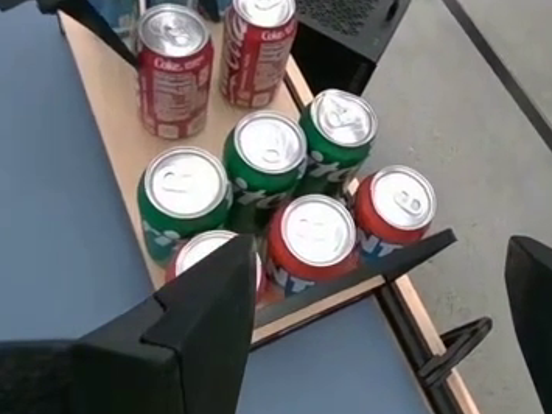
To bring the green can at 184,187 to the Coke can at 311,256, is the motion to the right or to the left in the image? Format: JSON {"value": "right"}
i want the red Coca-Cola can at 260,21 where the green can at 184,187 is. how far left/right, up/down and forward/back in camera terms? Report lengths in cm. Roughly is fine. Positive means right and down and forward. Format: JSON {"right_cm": -4, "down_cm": 14, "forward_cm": -10}
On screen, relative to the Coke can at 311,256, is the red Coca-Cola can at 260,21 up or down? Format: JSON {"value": "up"}
